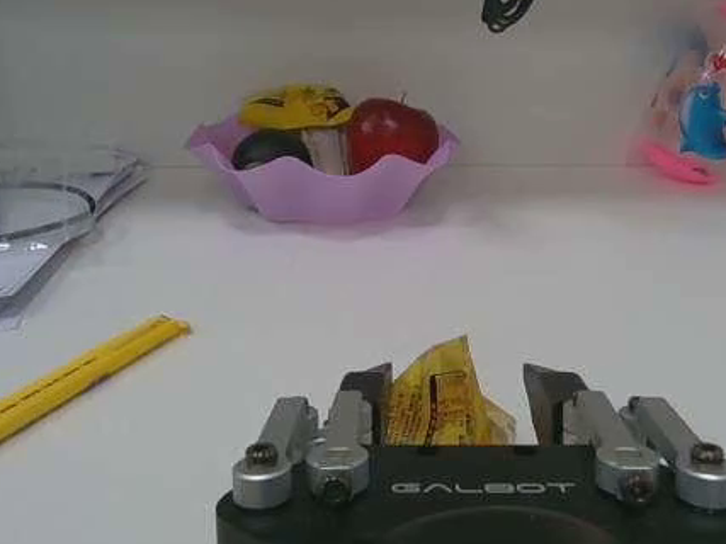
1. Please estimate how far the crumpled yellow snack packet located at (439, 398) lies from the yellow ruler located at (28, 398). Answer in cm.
19
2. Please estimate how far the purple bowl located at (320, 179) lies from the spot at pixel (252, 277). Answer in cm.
9
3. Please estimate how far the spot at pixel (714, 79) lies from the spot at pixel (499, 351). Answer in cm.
40
